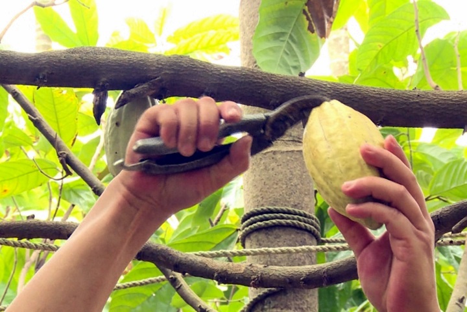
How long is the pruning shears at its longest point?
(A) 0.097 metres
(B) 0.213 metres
(B)
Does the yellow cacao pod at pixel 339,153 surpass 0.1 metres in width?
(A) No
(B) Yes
(A)
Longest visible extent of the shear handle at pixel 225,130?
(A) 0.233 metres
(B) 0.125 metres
(B)
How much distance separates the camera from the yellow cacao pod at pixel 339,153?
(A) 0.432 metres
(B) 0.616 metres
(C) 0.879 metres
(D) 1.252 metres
(C)
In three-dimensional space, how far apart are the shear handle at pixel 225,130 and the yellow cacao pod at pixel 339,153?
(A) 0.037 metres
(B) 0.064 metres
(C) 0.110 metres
(C)
